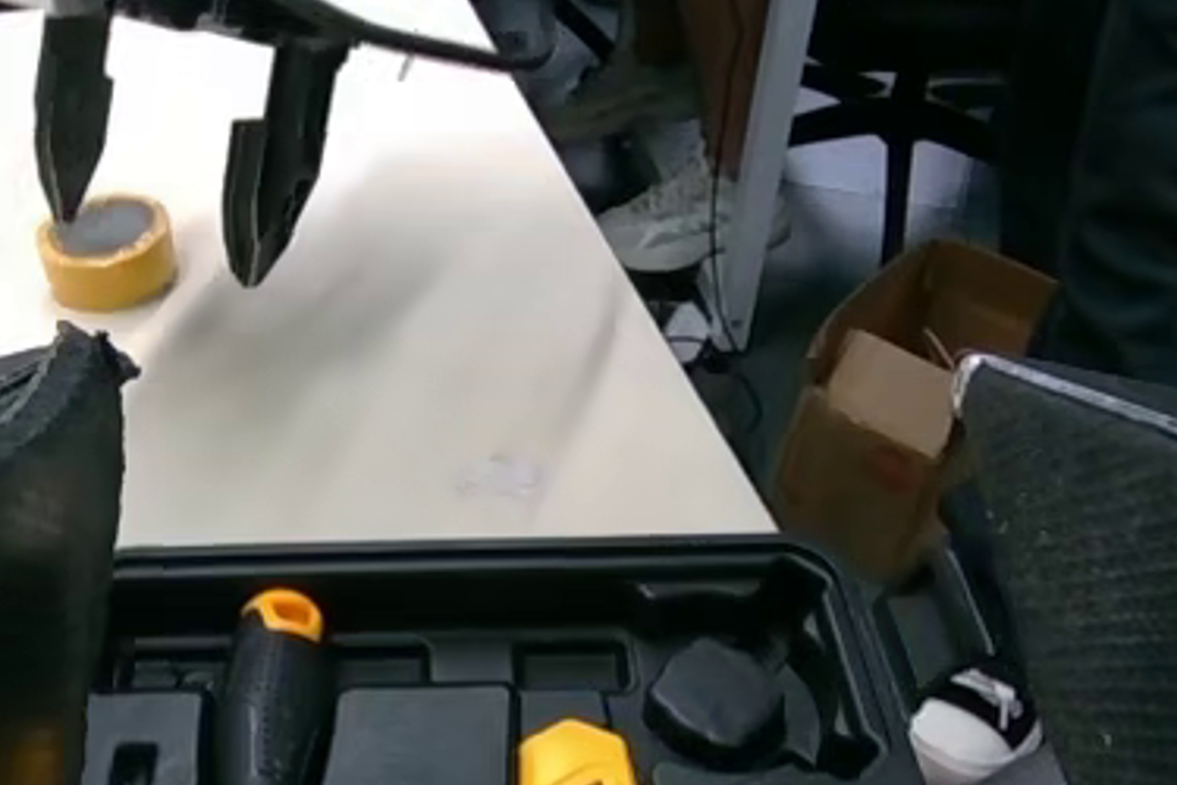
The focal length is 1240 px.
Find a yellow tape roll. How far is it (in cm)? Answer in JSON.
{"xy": [111, 262], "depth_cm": 43.6}
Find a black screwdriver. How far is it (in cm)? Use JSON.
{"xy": [271, 711], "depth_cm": 27.8}
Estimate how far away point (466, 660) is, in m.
0.303
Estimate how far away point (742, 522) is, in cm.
36.8
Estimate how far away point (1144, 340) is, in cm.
92.2
